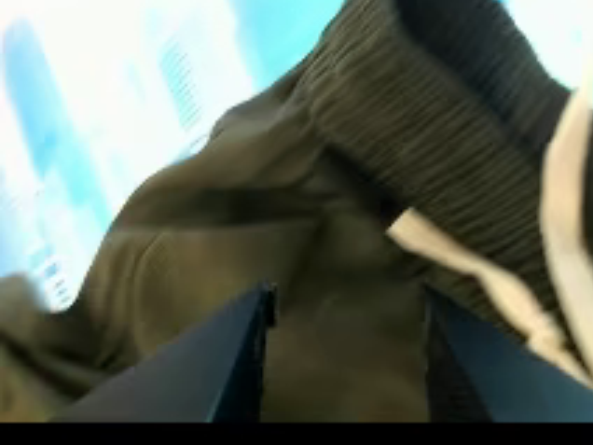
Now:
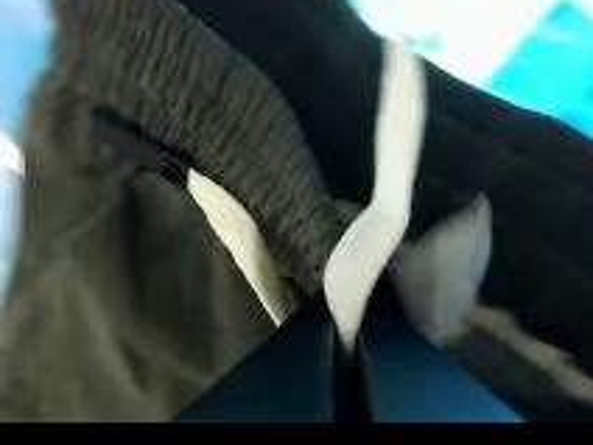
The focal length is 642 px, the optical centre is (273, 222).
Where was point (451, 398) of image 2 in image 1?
on the gripper
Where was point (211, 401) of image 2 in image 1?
on the gripper
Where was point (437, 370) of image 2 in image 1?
on the gripper
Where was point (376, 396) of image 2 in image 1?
on the gripper
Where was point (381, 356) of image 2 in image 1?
on the gripper
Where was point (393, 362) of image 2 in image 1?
on the gripper
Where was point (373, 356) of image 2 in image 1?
on the gripper
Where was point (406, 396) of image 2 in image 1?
on the gripper
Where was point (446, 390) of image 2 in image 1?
on the gripper
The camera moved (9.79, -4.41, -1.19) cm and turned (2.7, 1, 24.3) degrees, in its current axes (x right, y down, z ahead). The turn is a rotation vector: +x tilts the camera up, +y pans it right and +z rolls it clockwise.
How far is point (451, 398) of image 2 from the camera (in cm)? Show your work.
In image 1: it moves with the camera, so can't triangulate
Depth ~ 10.6 cm
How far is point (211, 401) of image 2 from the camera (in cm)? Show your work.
In image 1: it moves with the camera, so can't triangulate
Depth ~ 10.5 cm
